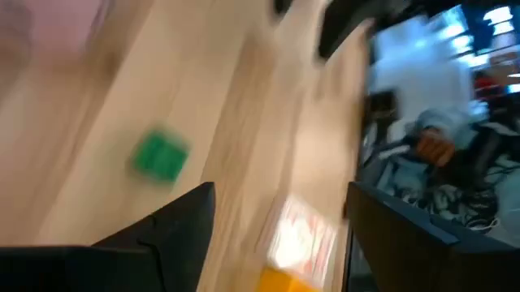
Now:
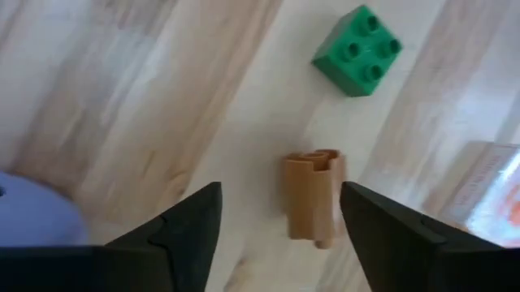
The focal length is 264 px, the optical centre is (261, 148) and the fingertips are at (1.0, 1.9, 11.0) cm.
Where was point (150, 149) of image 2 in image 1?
out of view
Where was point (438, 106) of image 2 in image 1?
[233, 178]
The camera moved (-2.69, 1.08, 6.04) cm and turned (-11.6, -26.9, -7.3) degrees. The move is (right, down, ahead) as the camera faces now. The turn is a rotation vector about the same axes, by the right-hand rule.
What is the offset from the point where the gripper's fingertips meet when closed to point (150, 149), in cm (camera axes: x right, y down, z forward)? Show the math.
Same point in image 1: out of view, so can't triangulate
Depth ≈ 12.7 cm
Right of the camera = (x - centre x) · depth / focal length = (150 - 261) · 12.7 / 264 = -5.3 cm
Down from the camera = (y - centre y) · depth / focal length = (149 - 148) · 12.7 / 264 = 0.0 cm
Offset = (right, down, depth) - fingertips = (-5.3, 0.0, 12.7) - (1.0, 1.9, 11.0) = (-6.3, -1.9, 1.7) cm
Would closing now pinch that exact spot? no
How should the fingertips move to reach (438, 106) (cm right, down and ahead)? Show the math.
Same point in image 1: (233, 178)
Lens distortion: small
Without the rotation = (233, 178) rotated by (11.6, 26.9, 7.3) degrees = (361, 128)
Shift in x = 361 - 438 = -77 px
Pixels from centre = 361 - 261 = 100 px
Depth = (focal length · move right - pixels from centre · move ahead) / shift = (264 · (-2.69) - 100 · 6.04) / (-77) = (-710.16 - 604) / (-77) = -1314.16 / (-77) = 17.1 cm
Right of the camera = (x - centre x) · depth / focal length = (438 - 261) · 17.1 / 264 = 11.5 cm
Down from the camera = (y - centre y) · depth / focal length = (106 - 148) · 17.1 / 264 = -2.7 cm
Offset = (right, down, depth) - fingertips = (11.5, -2.7, 17.1) - (1.0, 1.9, 11.0) = (10.5, -4.6, 6.1) cm
Would closing now pinch that exact spot? no
